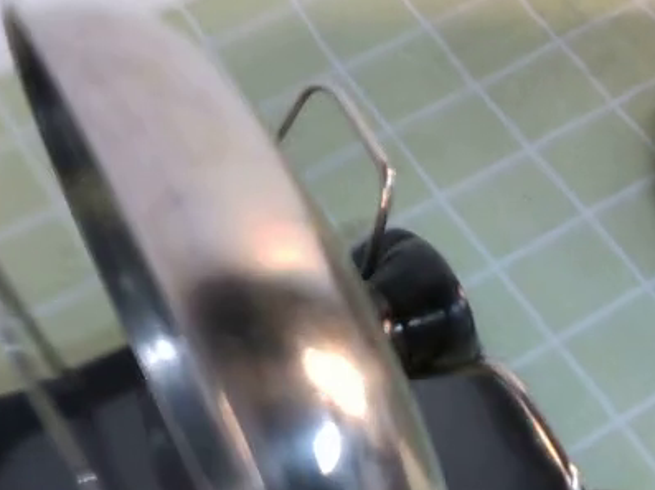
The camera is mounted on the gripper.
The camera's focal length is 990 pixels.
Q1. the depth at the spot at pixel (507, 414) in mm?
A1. 425 millimeters

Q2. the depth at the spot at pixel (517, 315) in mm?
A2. 449 millimeters

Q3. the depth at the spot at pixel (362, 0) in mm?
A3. 544 millimeters

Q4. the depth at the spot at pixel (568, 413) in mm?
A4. 425 millimeters

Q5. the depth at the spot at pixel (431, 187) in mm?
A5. 485 millimeters

